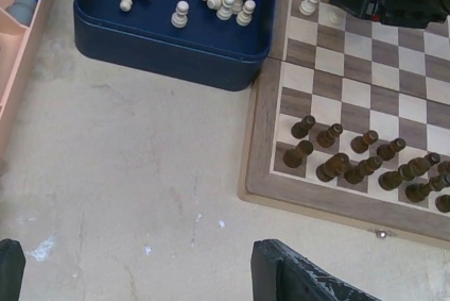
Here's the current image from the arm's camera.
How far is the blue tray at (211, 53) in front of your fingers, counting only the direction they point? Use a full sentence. Along where the gripper points, the separation between its tips and the blue tray at (211, 53) is 27.4 cm.
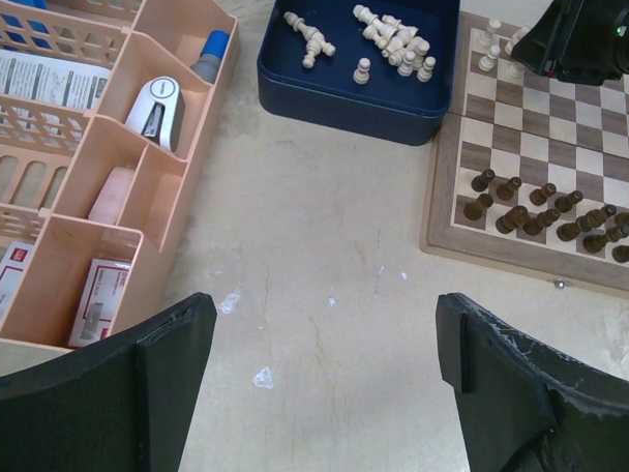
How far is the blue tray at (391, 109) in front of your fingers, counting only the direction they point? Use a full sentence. Along where the gripper points, the separation between its tips and the blue tray at (391, 109) is 27.4 cm.
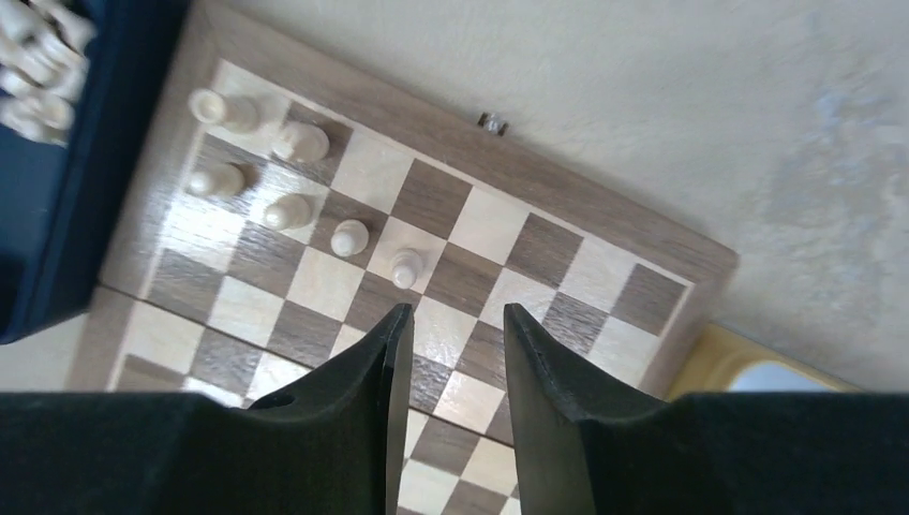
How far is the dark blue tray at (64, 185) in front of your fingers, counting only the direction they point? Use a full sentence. Along where the gripper points, the separation between its tips and the dark blue tray at (64, 185) is 6.0 cm.
